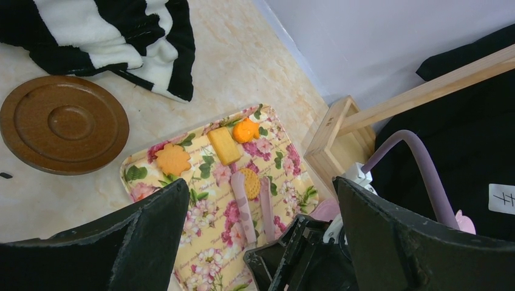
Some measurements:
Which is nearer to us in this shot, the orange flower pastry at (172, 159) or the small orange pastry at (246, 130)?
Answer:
the orange flower pastry
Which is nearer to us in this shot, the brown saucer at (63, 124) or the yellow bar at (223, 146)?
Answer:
the brown saucer
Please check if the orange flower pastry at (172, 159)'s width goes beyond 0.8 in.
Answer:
yep
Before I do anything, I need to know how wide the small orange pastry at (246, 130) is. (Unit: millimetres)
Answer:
34 mm
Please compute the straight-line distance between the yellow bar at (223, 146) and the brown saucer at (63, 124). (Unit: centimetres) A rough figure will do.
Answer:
19 cm
